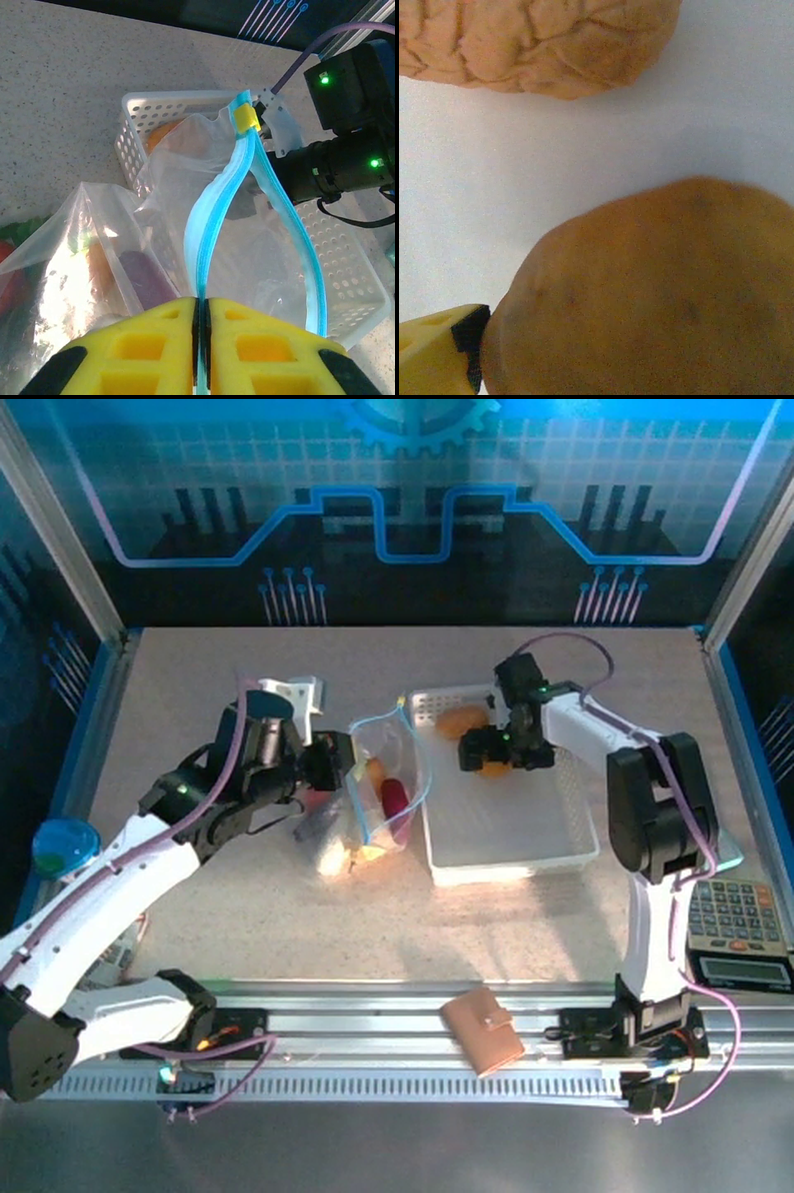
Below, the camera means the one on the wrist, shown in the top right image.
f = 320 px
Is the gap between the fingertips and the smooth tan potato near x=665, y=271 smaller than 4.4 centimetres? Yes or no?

Yes

